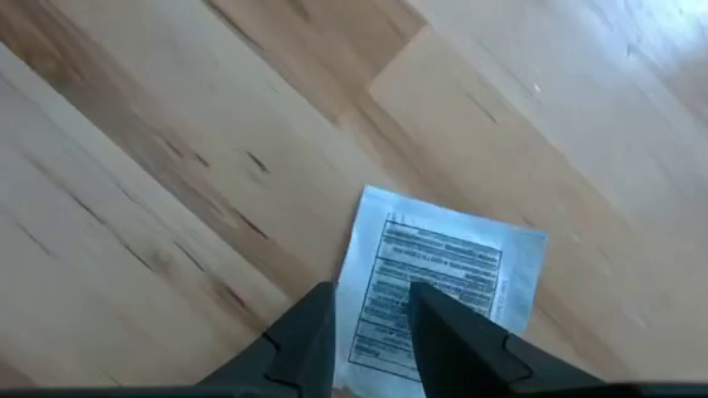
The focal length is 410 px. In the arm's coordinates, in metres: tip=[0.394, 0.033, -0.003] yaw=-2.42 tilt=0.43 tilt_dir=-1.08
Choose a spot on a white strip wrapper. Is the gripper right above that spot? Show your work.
White strip wrapper: at (420, 241)
Going straight down, the gripper lands at: (374, 293)
Error right in the image ≈ 0.014 m
Error up in the image ≈ 0.014 m
Image right, in the arm's axes = (cos(yaw), sin(yaw)) = (cos(-2.42), sin(-2.42)) = (-0.751, -0.661)
Image up, in the arm's axes = (-sin(yaw), cos(yaw)) = (0.661, -0.751)
Move = error right × image right + error up × image up = 0.014 × (-0.751, -0.661) + 0.014 × (0.661, -0.751) = (-0.001, -0.020) m
New position = tip + move = (0.394, 0.033) + (-0.001, -0.020) = (0.393, 0.013) m
Length of the move = √((-0.001)² + (-0.020)²) = 0.02002 m
Lined up (within 0.02 m)? 0.02002 ≥ 0.02, so no
